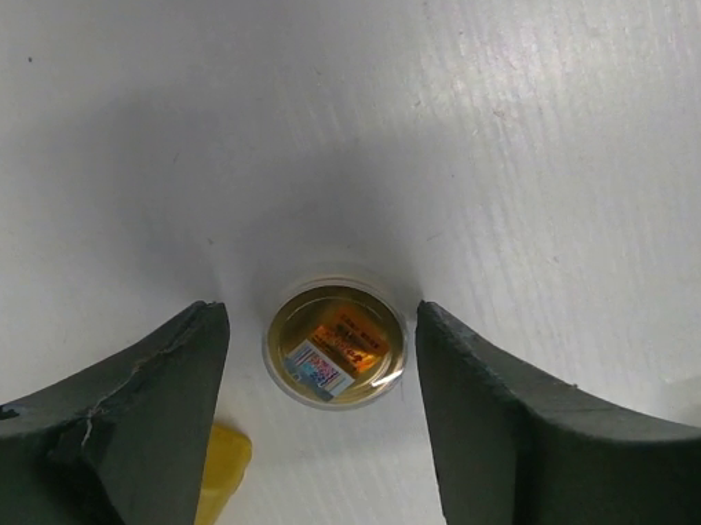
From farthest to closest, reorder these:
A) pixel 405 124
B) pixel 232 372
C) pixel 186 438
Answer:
pixel 232 372 → pixel 405 124 → pixel 186 438

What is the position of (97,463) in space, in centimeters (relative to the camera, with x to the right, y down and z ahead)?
(-3.2, 2.5, 6.6)

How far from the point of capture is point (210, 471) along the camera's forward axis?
158 mm

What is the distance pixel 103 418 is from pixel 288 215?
0.08 metres

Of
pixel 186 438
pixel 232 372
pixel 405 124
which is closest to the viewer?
pixel 186 438

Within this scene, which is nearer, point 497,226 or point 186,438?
point 186,438

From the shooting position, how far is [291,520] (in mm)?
184

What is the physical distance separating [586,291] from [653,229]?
0.077 ft

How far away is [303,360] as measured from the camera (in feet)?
0.47

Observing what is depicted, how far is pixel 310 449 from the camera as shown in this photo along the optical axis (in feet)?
0.57

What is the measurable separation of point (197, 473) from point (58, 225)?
0.08 m

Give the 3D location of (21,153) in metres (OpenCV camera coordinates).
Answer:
(-0.089, -0.029, 0.139)

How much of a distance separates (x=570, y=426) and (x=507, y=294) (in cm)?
8.9

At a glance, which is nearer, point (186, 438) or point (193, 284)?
point (186, 438)

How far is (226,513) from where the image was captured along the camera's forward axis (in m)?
0.18

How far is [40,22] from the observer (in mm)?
127

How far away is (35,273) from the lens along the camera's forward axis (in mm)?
151

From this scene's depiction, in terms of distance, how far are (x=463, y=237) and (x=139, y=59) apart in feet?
0.31

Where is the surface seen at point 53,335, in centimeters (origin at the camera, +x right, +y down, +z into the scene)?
(-9.1, 2.2, 15.9)

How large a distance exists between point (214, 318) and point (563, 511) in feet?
0.31

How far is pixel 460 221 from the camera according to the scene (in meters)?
0.15

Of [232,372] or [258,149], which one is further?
[232,372]

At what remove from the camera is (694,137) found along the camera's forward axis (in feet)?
0.45
